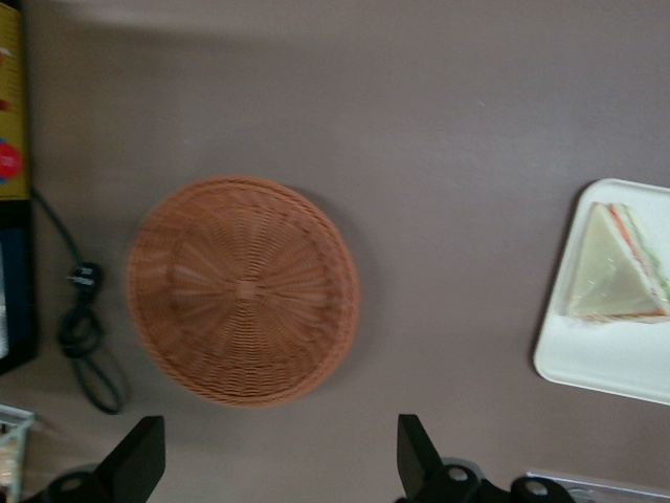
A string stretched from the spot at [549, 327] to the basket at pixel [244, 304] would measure 39.8 cm.
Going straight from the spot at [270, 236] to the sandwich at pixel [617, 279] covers 42.2 cm.
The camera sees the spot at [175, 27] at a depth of 50.2 cm.
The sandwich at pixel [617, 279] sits 47.5 cm from the camera.
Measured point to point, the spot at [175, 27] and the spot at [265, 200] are 24.4 cm apart.
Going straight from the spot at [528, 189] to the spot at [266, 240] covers 33.4 cm.
